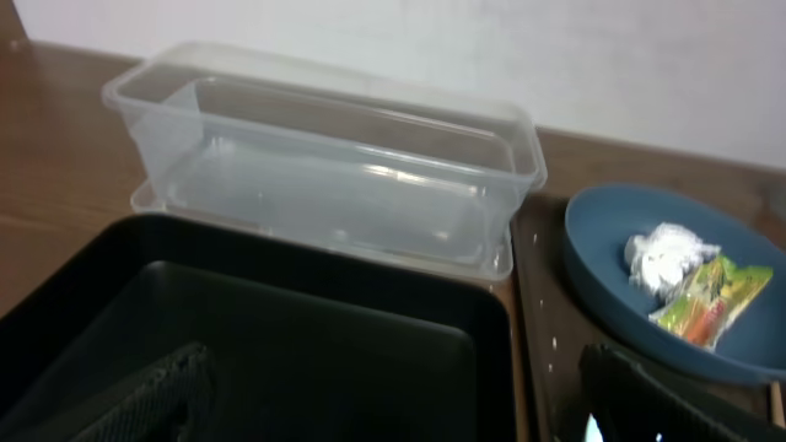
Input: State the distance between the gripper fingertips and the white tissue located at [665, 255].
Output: 33.2 centimetres.
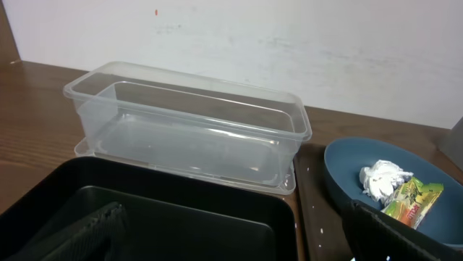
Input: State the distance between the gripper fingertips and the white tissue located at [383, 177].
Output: 33.9 centimetres.
